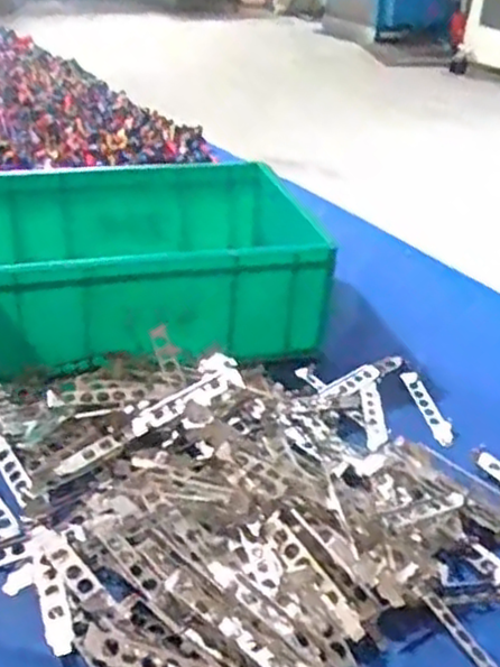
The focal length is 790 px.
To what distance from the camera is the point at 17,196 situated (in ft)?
3.614

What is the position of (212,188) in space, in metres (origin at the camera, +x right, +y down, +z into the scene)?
(-0.054, -0.207, 1.126)

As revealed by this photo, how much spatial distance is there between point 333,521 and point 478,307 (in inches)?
19.50

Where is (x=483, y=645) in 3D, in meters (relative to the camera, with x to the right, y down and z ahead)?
(0.172, 0.230, 0.588)

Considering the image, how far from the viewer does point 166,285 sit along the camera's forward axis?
2.819ft

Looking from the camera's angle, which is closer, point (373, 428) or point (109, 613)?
point (109, 613)

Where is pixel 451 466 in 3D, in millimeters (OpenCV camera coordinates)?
(192, 128, 765)

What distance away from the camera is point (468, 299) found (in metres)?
1.061

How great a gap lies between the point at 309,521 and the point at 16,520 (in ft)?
0.813

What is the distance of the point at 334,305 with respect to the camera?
1141 millimetres

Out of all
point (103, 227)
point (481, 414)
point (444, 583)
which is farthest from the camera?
point (103, 227)

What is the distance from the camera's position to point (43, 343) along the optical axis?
86.7 cm

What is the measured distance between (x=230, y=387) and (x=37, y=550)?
0.244 m

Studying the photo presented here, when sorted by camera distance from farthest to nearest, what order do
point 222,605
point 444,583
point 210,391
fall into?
point 210,391
point 444,583
point 222,605

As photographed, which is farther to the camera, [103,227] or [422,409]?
[103,227]

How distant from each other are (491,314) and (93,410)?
54.5 cm

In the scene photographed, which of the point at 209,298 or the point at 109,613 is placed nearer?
the point at 109,613

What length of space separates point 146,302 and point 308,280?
0.190m

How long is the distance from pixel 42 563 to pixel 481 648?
33.6 cm

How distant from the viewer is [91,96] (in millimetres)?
1942

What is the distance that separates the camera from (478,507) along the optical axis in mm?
700

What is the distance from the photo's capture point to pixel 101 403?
2.505 ft

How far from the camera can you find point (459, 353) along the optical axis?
102.7 cm
